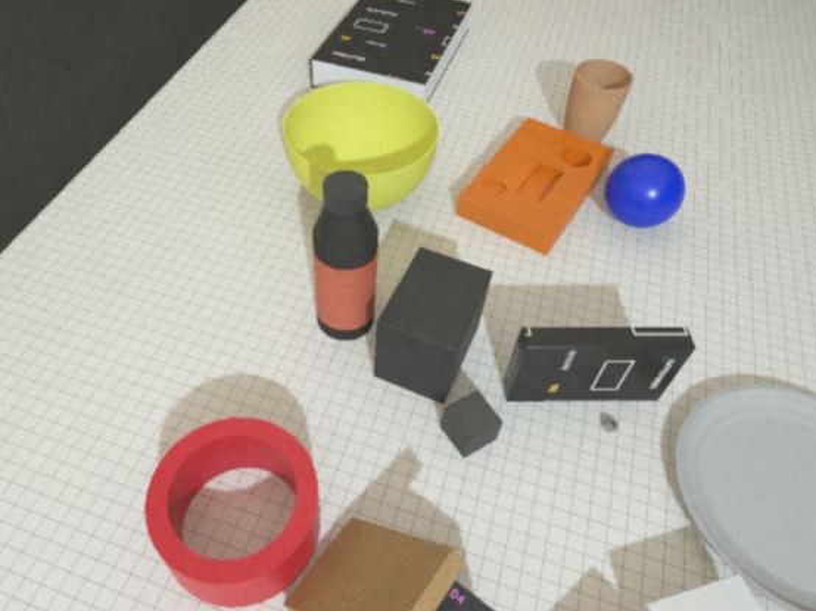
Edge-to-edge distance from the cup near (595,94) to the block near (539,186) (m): 0.014 metres
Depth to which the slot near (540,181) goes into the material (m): 0.009 metres
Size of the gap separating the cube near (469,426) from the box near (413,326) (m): 0.013 metres
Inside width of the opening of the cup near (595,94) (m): 0.052 metres
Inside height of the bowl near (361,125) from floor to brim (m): 0.071 metres
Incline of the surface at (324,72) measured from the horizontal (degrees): 89°
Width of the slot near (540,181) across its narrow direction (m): 0.026 metres
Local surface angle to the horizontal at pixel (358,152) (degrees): 43°
